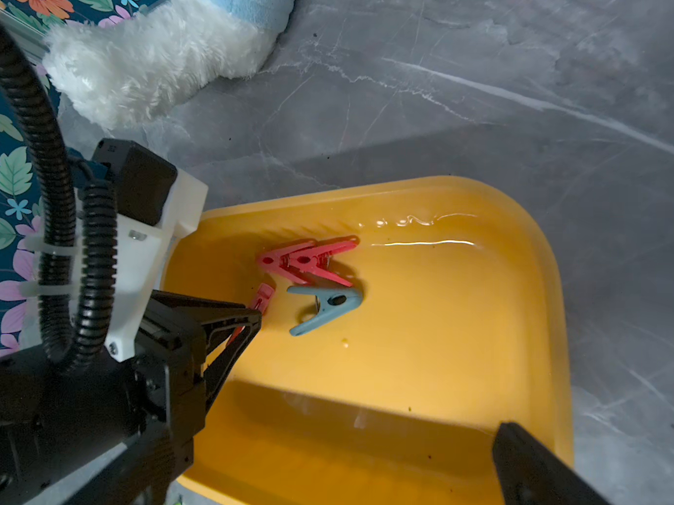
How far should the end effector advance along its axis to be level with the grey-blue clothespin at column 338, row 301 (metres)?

Looks like 0.128 metres.

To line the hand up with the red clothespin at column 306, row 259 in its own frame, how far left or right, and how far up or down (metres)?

Go 0.015 metres to the left and 0.023 metres down.

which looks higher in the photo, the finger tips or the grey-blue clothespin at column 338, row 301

The grey-blue clothespin at column 338, row 301 is higher in the photo.

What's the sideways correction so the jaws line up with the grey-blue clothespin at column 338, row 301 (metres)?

Just about 0.008 metres to the right.

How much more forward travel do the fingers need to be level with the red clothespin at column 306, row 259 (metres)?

The red clothespin at column 306, row 259 is 0.150 metres ahead.

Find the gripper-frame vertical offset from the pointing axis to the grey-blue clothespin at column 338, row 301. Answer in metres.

It's 0.041 metres down in the gripper's frame.

